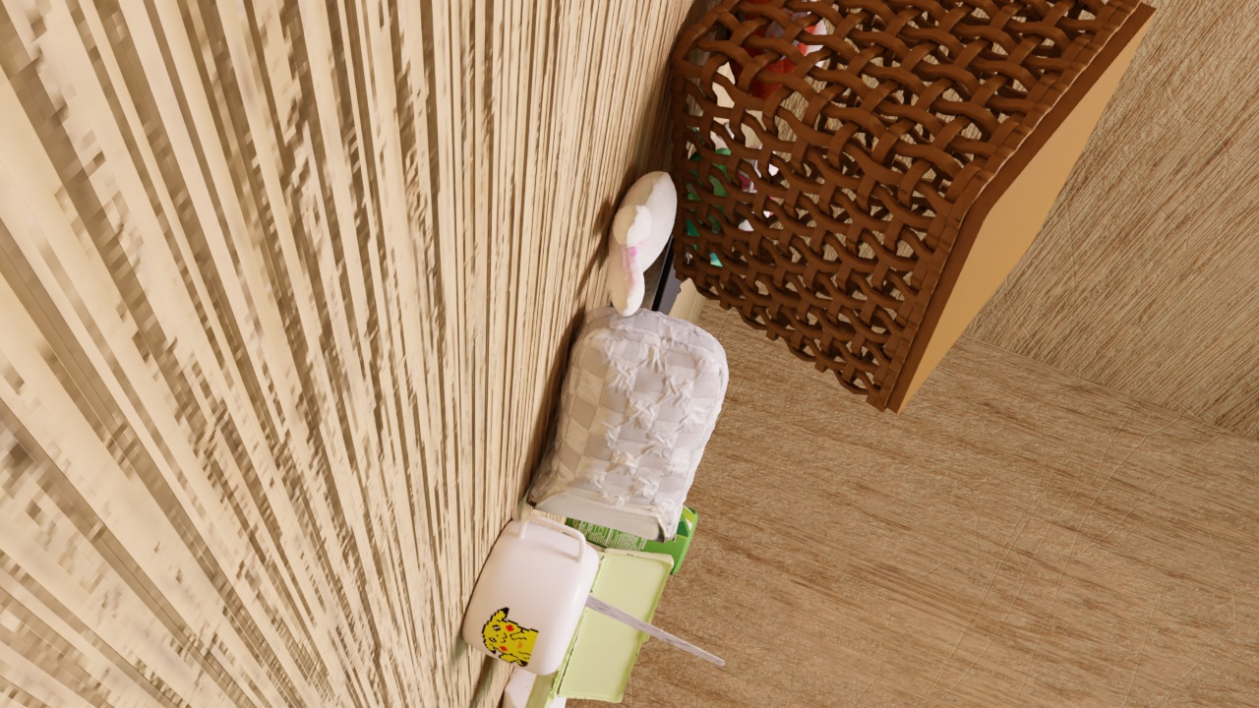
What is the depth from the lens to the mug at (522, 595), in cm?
62.0
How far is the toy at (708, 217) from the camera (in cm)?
84.6
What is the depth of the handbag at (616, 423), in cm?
63.3
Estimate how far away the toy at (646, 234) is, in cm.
58.4
